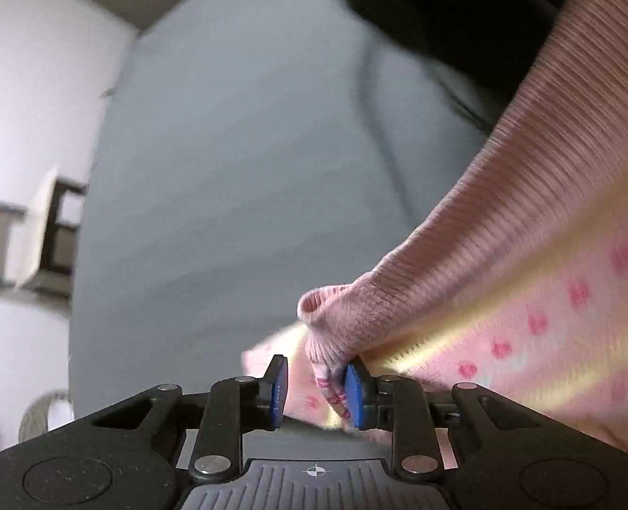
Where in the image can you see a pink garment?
(553, 253)

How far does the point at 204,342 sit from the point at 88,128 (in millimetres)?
2053

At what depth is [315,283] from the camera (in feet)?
0.874

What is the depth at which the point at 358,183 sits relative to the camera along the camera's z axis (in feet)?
0.887

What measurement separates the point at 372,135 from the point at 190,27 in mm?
479

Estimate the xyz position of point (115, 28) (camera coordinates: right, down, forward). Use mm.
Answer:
(-1478, -1743, 1953)

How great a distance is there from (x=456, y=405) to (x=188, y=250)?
32.2cm

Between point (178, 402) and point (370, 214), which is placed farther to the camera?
point (370, 214)

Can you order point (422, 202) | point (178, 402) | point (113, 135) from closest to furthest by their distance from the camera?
1. point (178, 402)
2. point (422, 202)
3. point (113, 135)

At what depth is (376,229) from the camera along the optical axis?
25.3cm

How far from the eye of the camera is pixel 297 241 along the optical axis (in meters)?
0.286

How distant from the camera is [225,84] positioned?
395mm

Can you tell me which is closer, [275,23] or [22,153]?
[275,23]

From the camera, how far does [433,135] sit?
0.246 meters

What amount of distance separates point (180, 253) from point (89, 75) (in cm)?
223.4

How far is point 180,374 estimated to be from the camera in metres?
0.323

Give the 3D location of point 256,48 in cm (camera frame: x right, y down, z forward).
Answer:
(-7.1, -26.0, 38.7)

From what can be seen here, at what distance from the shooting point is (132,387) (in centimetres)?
35.8
